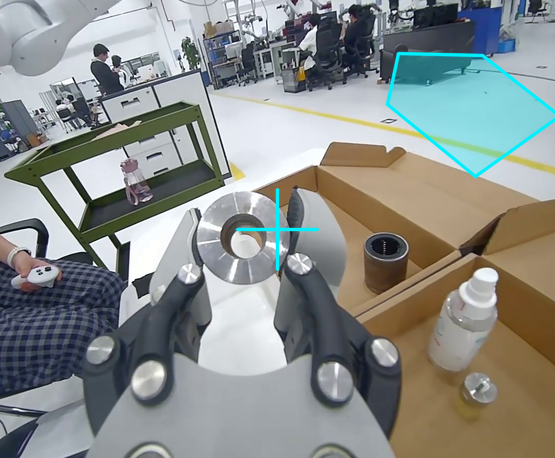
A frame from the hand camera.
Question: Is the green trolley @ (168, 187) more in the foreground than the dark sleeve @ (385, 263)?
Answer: No

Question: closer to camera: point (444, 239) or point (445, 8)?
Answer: Point (444, 239)

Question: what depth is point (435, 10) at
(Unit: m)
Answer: Approximately 2.80 metres

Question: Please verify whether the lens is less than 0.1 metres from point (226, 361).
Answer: No

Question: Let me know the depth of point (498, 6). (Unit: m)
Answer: Approximately 3.37 metres

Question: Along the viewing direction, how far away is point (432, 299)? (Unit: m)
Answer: Approximately 0.31 metres

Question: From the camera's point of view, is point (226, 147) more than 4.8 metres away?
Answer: No

